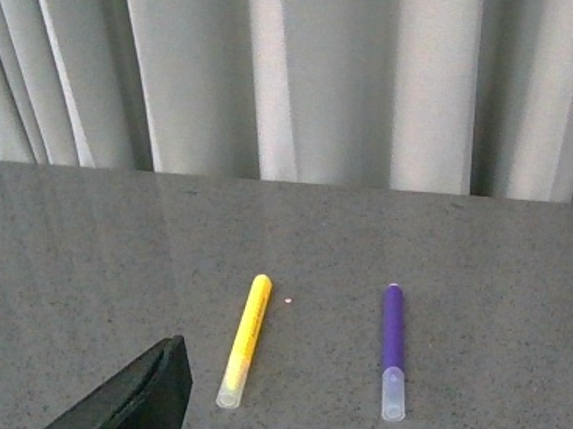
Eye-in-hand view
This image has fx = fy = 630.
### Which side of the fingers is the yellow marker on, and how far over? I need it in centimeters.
left 10.4

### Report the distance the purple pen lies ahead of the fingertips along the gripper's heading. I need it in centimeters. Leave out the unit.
27.2

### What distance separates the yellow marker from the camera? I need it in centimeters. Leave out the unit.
45.2

